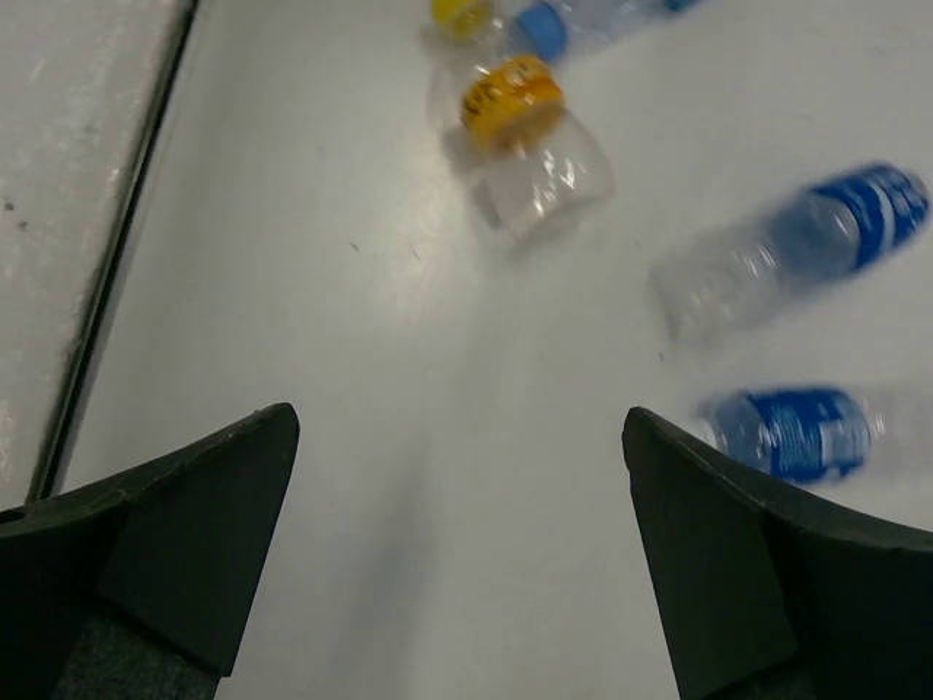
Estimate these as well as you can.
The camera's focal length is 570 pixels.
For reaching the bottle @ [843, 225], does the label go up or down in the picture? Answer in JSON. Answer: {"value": "up"}
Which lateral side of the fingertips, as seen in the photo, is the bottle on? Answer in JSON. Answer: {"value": "right"}
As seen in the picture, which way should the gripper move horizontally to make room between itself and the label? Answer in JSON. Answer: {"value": "left"}
